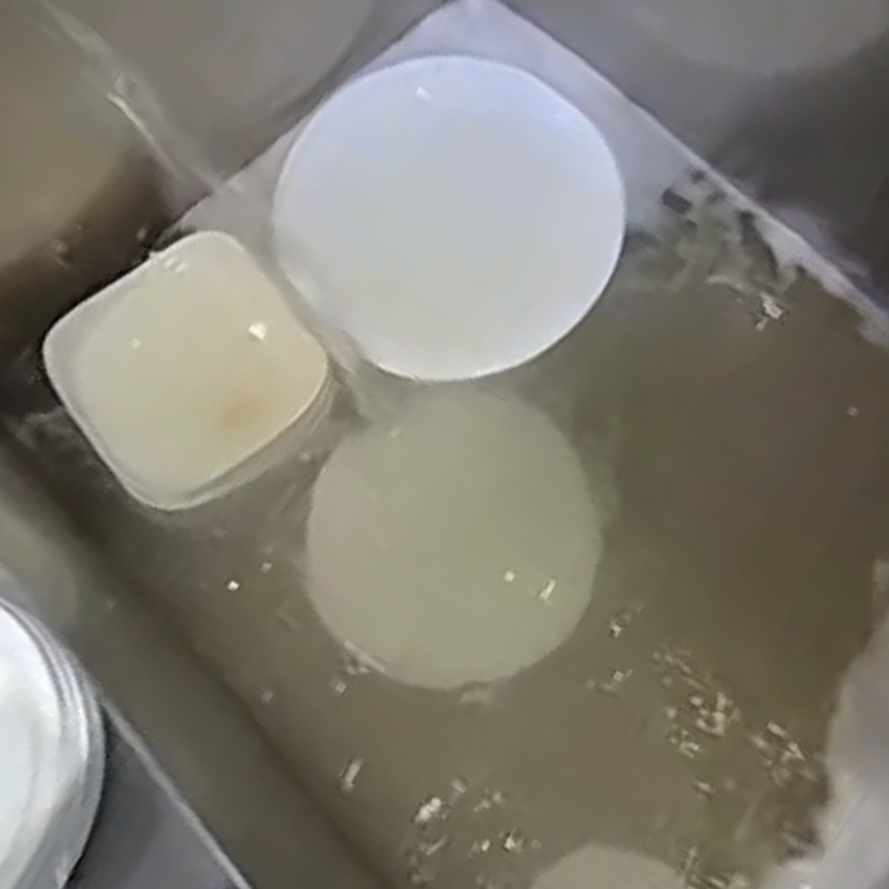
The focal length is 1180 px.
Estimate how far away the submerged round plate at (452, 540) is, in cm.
70.3
